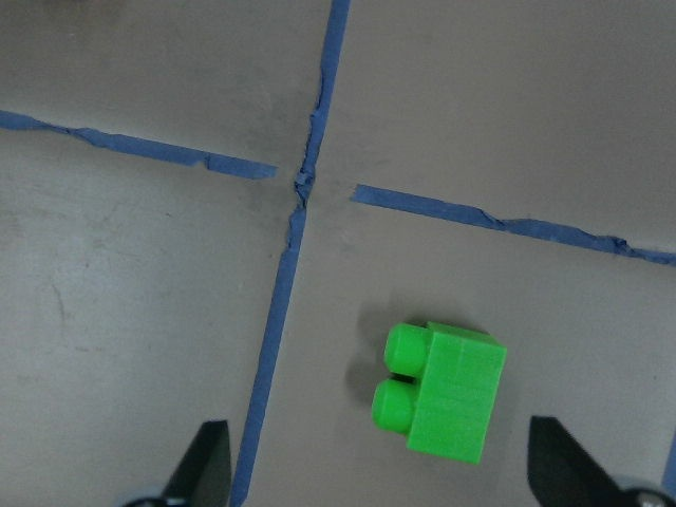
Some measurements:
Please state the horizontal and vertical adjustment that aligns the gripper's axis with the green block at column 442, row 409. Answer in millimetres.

39 mm right, 30 mm down

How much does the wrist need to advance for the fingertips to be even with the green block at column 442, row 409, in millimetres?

about 83 mm

